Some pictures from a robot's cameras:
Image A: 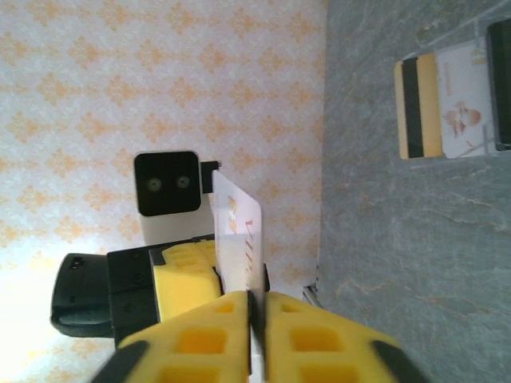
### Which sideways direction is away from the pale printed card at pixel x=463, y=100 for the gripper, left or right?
left

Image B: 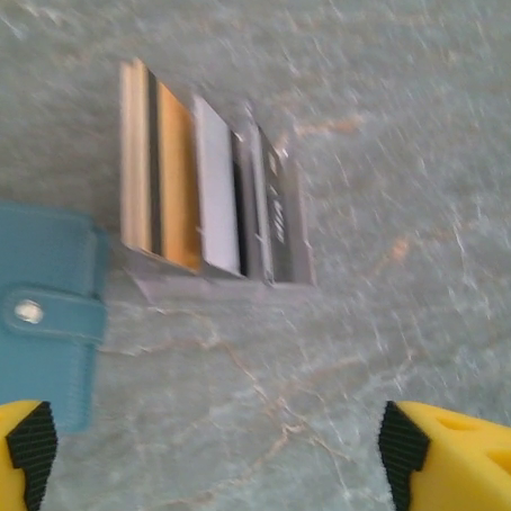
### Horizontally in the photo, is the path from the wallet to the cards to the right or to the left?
right

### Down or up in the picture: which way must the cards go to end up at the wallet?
down

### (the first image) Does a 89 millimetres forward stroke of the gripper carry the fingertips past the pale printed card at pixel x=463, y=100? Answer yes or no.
no

